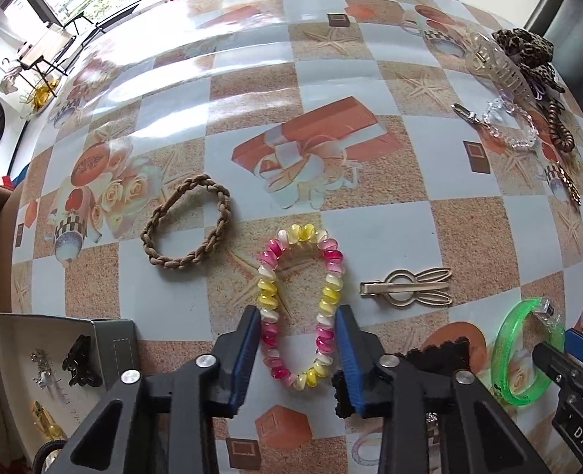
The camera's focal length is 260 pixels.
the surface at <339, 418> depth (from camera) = 113 millimetres
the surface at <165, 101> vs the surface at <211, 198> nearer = The surface at <211, 198>
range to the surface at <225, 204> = 139 millimetres
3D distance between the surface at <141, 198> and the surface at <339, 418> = 183 millimetres
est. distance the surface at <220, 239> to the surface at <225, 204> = 20 millimetres
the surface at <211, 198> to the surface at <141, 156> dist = 74 millimetres
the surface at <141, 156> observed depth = 159 millimetres
